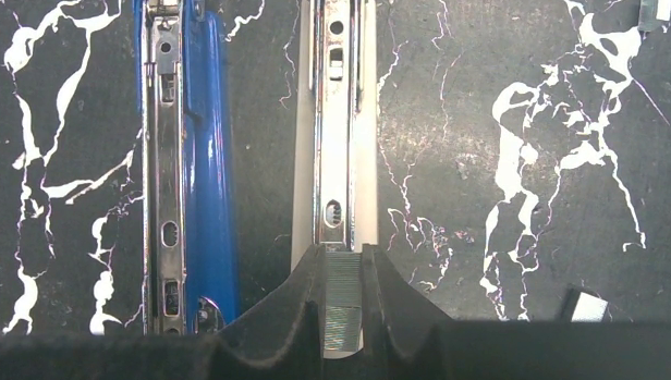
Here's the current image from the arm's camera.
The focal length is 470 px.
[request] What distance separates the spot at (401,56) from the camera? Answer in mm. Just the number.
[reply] 204
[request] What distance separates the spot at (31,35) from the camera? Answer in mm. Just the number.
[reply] 210
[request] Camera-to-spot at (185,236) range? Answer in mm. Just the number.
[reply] 179
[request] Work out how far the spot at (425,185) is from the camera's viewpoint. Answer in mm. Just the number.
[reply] 203
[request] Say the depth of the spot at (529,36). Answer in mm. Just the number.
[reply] 202
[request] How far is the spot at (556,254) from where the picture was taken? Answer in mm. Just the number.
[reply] 200
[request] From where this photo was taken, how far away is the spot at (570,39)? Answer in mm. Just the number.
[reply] 202
